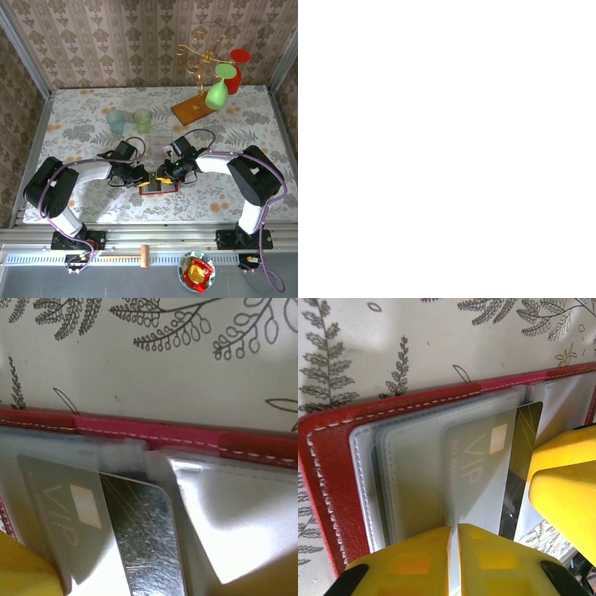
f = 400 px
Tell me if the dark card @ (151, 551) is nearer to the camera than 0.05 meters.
no
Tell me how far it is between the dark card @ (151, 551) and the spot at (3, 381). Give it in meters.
0.069 meters
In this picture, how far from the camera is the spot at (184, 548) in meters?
0.086 meters
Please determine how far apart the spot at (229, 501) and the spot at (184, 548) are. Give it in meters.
0.019 meters
